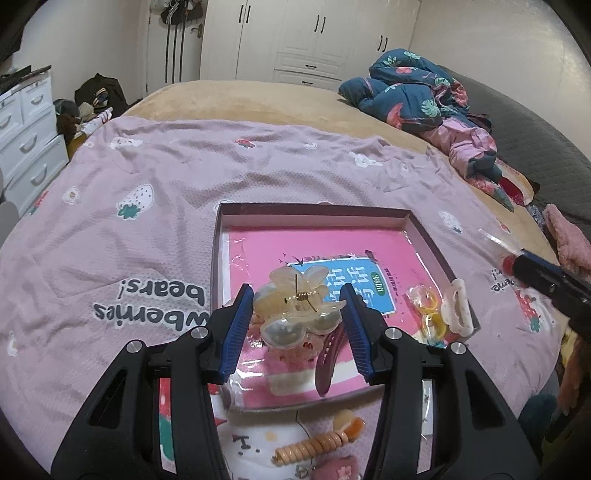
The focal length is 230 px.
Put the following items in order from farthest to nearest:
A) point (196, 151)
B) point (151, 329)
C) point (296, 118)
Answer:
point (296, 118), point (196, 151), point (151, 329)

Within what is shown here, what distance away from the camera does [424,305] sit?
245mm

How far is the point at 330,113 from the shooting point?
883mm

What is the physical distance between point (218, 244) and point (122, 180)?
244 millimetres

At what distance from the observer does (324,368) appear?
17.4 cm

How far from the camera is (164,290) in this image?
0.668ft

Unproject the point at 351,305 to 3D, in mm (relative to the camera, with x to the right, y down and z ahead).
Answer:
(26, 32, 100)

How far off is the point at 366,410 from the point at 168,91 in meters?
1.36

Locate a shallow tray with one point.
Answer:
(425, 229)

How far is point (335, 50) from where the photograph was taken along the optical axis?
1886 mm

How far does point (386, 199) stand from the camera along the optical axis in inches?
16.02

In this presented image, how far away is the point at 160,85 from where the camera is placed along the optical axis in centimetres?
215.0

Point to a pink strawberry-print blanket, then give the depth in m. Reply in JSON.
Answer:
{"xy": [122, 236], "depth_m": 0.229}

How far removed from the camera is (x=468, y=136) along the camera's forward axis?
0.72m

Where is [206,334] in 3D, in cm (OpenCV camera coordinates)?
(-3.3, 3.7, 7.5)

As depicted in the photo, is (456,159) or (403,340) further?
(456,159)

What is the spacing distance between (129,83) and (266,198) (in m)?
3.05

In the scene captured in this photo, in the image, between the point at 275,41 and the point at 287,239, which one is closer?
the point at 287,239

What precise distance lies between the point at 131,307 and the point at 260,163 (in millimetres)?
314
